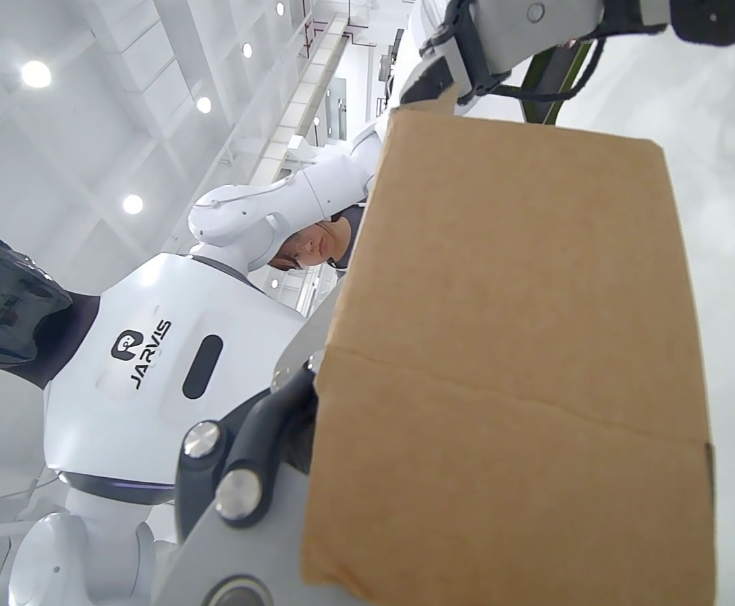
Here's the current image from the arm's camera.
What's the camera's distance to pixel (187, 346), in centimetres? 35.1 centimetres.
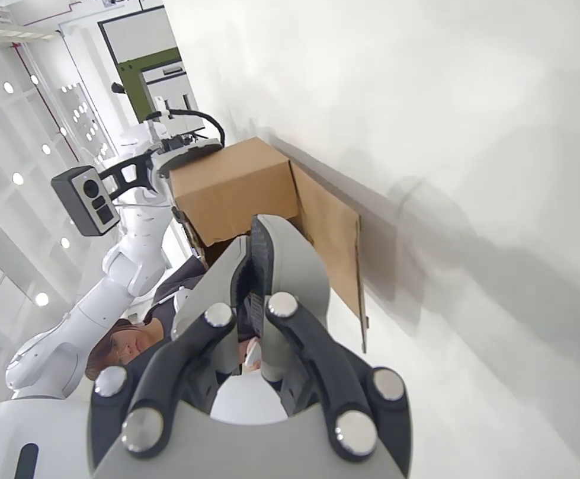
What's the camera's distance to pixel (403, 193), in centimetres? 11.7 centimetres.
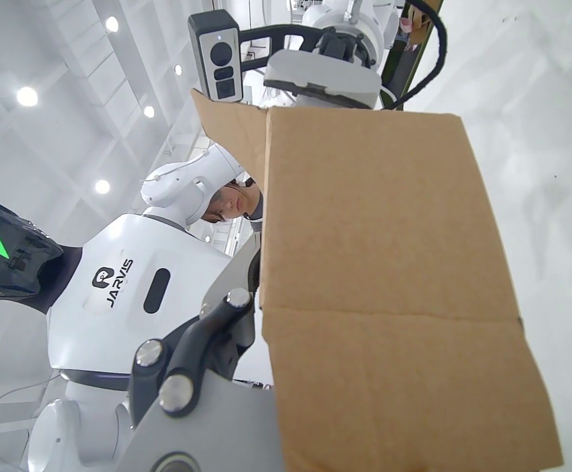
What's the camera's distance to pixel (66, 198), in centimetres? 370.3 centimetres.
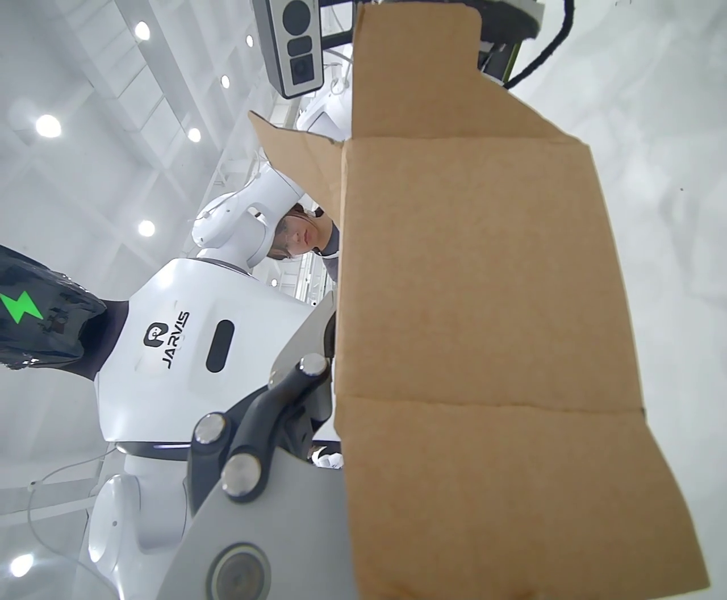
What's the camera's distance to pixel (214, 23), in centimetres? 462.9 centimetres.
